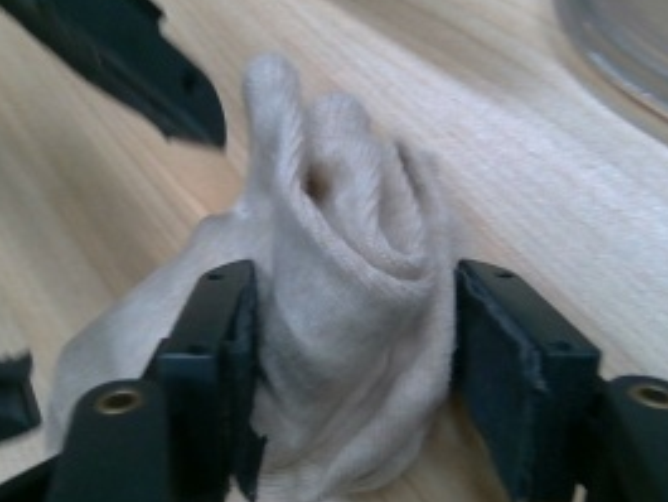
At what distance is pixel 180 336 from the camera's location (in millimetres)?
66

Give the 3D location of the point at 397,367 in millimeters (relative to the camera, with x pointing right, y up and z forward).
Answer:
(9, -17, 82)

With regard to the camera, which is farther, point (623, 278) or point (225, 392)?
point (623, 278)

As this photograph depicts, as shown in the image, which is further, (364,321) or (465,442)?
(465,442)

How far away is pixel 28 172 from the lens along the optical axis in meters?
0.160

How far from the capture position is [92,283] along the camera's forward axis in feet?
0.464

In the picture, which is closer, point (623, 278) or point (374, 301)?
point (374, 301)

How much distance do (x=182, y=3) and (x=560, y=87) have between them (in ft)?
0.358

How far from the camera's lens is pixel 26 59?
0.175 meters

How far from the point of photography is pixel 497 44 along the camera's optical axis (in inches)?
5.14

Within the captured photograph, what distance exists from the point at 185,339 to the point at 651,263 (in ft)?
0.295

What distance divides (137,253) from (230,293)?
7.2 cm

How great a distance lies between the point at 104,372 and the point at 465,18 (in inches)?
4.46

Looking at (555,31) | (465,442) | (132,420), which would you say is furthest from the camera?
(555,31)

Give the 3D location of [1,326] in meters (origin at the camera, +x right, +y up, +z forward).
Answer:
(-0.091, -0.021, 0.145)

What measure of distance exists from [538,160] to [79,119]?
12.7 cm

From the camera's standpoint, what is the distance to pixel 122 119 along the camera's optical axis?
0.509ft

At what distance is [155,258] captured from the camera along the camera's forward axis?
13.8cm

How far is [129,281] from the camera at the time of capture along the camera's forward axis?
0.138m

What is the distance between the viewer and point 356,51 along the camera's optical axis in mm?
141

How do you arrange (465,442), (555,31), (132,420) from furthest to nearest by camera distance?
(555,31)
(465,442)
(132,420)

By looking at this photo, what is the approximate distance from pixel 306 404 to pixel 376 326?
1.6 centimetres

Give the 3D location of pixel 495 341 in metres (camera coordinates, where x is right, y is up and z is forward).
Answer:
(0.022, -0.013, 0.076)
